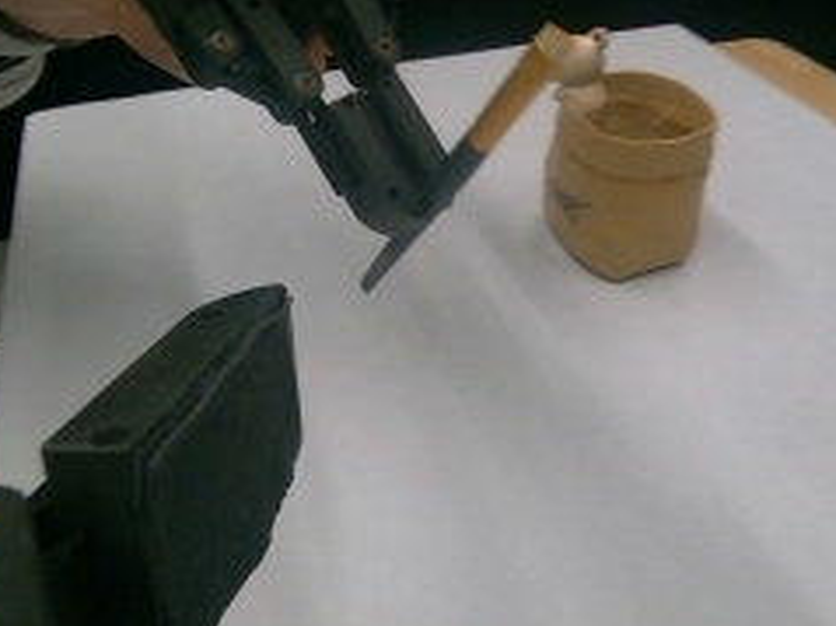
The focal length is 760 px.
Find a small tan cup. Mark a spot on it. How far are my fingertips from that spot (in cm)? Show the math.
Where the fingertips would meet: at (579, 320), depth ≈ 11.2 cm
Small tan cup: at (631, 148), depth ≈ 32.6 cm
Ahead = object depth - fingertip depth = 32.6 - 11.2 = 21.4 cm
Right of the fingertips ≈ 3.9 cm
Down from the fingertips ≈ -6.1 cm
Distance = √(ahead² + right² + down²) = √(21.4² + 3.9² + (-6.1)²) = 22.6 cm
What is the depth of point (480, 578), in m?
0.245
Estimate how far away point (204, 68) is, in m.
0.191
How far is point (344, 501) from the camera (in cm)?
26.6
